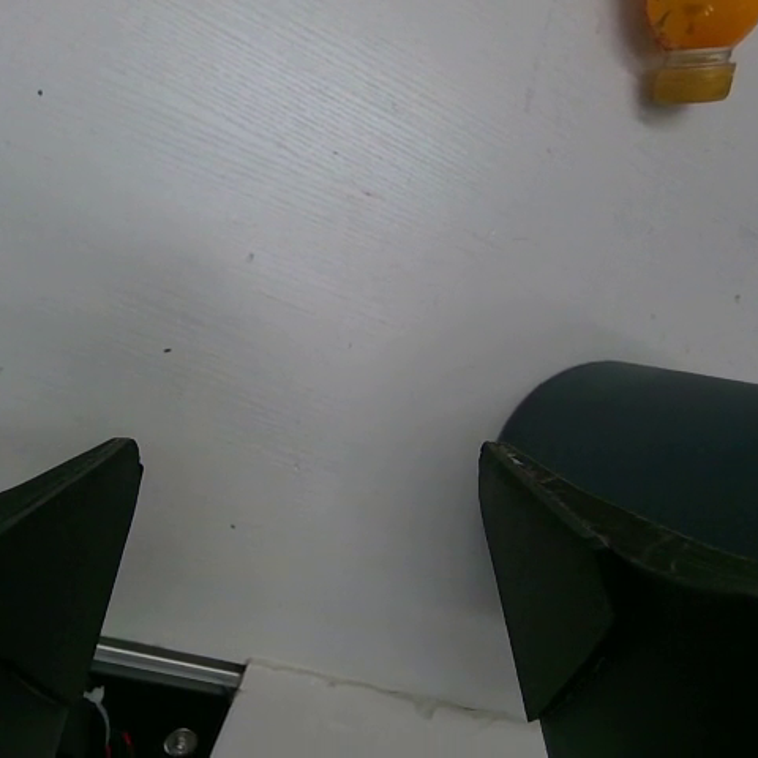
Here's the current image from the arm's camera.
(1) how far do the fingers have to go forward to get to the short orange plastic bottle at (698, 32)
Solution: About 27.5 cm along the axis.
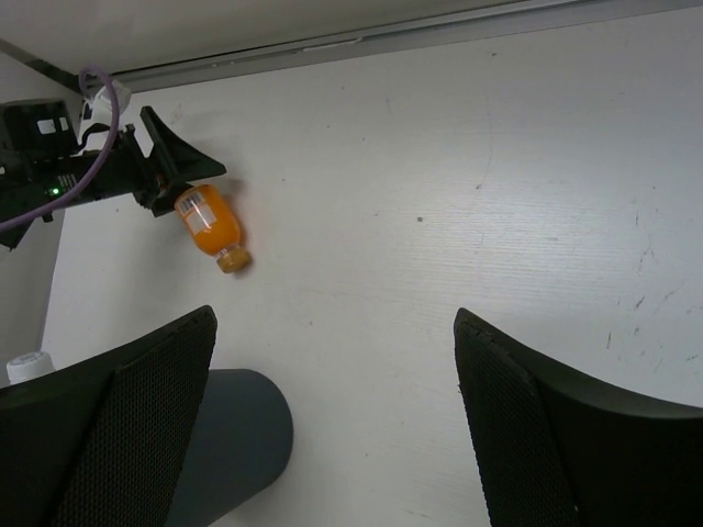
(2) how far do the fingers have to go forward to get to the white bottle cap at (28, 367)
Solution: About 7.4 cm along the axis.
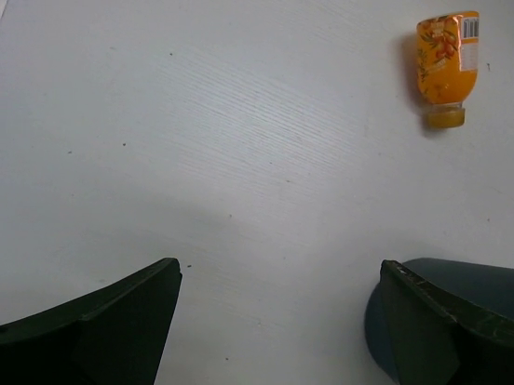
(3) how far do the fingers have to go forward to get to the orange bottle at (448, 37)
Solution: About 31.0 cm along the axis.
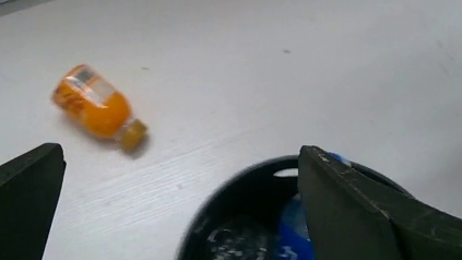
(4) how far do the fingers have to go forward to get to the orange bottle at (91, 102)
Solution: About 24.6 cm along the axis.
